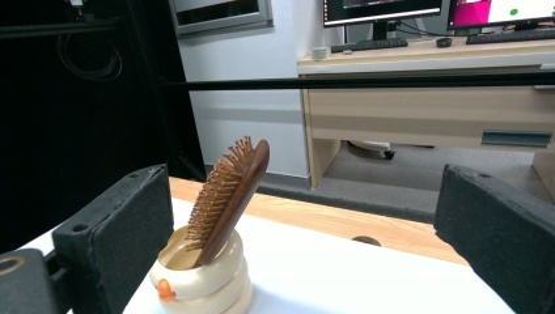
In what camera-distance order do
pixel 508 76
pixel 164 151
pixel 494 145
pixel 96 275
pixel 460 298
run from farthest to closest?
pixel 164 151 > pixel 494 145 > pixel 508 76 > pixel 460 298 > pixel 96 275

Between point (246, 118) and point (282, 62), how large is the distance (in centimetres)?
40.6

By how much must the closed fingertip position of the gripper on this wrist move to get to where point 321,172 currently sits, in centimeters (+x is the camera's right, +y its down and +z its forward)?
(26.9, 8.9, 166.1)

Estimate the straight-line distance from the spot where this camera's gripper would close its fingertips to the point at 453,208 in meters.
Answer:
0.053

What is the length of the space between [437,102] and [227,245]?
4.003 ft

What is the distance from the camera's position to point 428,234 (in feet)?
1.437

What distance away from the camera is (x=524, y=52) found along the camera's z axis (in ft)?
3.211

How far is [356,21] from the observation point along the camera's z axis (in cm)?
153.5

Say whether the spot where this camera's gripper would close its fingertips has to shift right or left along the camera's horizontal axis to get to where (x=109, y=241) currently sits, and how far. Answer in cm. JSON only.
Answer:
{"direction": "left", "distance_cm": 4.7}

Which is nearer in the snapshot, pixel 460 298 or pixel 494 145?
pixel 460 298

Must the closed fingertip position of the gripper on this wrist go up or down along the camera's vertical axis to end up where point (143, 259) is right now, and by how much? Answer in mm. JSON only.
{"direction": "down", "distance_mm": 22}

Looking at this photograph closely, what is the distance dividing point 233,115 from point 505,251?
5.518ft

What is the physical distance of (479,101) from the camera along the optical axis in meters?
1.138

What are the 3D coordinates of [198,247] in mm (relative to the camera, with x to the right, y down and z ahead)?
(-73, 85, 264)

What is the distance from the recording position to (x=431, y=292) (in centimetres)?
32.8

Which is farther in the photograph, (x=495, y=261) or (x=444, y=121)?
(x=444, y=121)

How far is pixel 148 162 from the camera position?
168.4cm

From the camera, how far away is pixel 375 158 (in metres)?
1.931

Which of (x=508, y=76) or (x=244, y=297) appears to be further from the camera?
(x=508, y=76)

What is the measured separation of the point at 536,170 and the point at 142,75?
86.32 inches

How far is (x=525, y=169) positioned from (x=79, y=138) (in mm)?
2387

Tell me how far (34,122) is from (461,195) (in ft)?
5.097

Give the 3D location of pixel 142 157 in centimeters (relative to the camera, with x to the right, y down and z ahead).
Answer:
(-77.8, 0.5, 163.9)

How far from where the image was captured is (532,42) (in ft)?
3.457

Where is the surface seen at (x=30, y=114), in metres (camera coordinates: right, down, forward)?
(-1.028, -0.177, 1.180)

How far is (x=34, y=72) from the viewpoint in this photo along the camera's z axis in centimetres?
117.4

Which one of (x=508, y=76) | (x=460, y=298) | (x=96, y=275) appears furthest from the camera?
(x=508, y=76)
